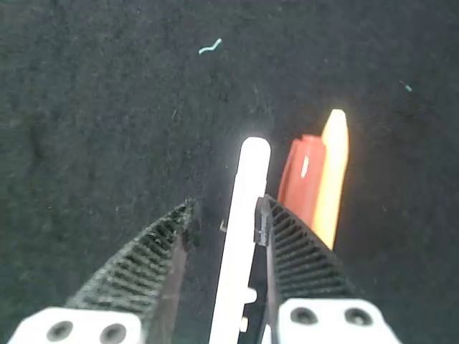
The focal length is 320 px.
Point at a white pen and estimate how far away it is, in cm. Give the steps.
Position in the image: (242, 208)
Edge pixels: (225, 239), (254, 243)
Size in the image = sqrt((254 - 225)^2 + (243 - 239)^2) = 29 px
True size ≈ 1.2 cm
Distance from the camera = focal length * true size / size in the image = 320 * 1.2 / 29 = 13.2 cm
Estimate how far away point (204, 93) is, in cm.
12.7
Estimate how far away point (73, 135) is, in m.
0.13
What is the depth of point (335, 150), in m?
0.13
